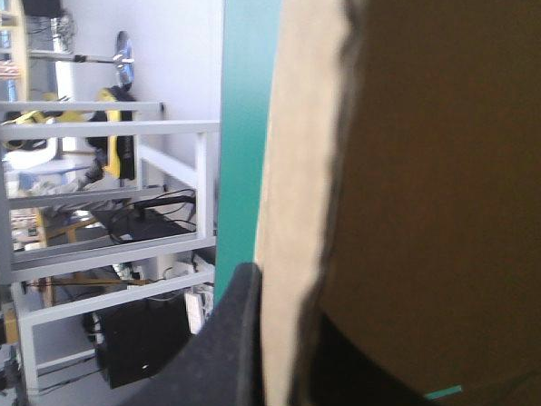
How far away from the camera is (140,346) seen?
2229 mm

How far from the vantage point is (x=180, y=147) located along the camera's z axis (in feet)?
9.063

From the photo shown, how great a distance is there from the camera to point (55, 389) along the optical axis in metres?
2.127

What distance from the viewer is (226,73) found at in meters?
0.525

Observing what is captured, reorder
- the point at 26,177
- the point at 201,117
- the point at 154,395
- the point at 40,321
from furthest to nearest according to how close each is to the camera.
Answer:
the point at 26,177, the point at 201,117, the point at 40,321, the point at 154,395

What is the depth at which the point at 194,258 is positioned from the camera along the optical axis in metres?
2.528

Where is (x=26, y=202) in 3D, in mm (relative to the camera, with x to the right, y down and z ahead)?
(-1441, -7, 2653)

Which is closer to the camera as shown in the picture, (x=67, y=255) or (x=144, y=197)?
(x=67, y=255)

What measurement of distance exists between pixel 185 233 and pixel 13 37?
76.79 inches

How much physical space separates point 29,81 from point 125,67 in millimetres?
765

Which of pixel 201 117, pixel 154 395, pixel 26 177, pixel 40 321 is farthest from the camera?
pixel 26 177

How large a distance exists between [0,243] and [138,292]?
55.4 centimetres

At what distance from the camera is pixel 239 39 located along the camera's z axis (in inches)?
19.36

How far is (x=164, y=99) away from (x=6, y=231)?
1.491 metres

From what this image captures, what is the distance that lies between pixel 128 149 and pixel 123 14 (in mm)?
1061

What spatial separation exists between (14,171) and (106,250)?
7.888 ft

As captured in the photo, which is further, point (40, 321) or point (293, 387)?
point (40, 321)

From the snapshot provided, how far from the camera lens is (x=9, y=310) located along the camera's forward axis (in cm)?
180.9

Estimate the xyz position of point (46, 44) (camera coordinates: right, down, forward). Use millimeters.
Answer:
(-2444, -1730, 4814)

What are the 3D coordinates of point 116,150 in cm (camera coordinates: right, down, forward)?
(-109.5, -37.6, 316.6)

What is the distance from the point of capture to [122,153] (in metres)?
3.188

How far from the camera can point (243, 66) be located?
49.1cm
